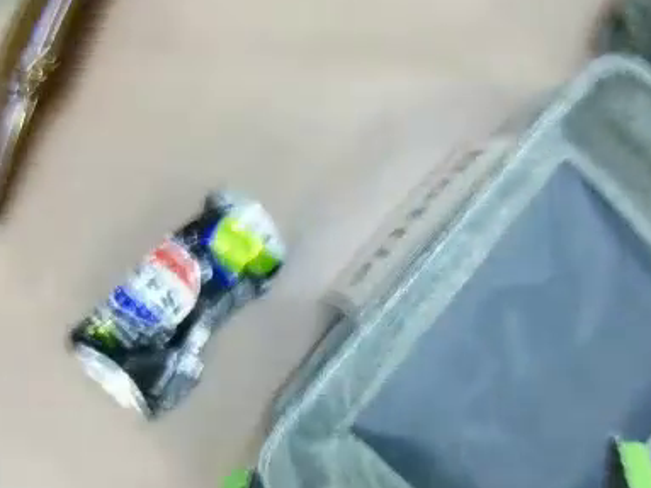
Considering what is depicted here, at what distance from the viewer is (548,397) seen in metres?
0.34

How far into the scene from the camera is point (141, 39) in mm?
375

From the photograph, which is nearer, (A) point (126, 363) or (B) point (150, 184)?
(A) point (126, 363)

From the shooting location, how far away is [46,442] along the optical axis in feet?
1.12

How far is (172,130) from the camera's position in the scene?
1.202 ft

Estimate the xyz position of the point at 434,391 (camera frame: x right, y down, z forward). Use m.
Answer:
(0.062, 0.083, 0.337)

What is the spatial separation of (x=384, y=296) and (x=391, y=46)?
0.18 metres

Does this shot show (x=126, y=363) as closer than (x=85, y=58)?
Yes

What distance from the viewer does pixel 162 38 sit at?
14.76 inches

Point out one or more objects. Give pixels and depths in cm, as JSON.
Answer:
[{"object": "silver can", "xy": [177, 305], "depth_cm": 31.4}]

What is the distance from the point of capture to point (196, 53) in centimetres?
37.3

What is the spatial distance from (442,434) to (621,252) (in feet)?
0.51

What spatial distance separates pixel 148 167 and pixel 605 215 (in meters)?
0.28

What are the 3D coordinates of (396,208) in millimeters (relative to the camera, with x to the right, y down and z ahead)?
(41, -21, 358)

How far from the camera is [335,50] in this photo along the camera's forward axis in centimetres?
37.3

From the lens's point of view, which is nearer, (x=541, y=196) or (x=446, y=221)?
(x=446, y=221)

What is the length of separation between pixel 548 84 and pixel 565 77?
0.01 m

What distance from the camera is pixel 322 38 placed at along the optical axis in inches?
14.74
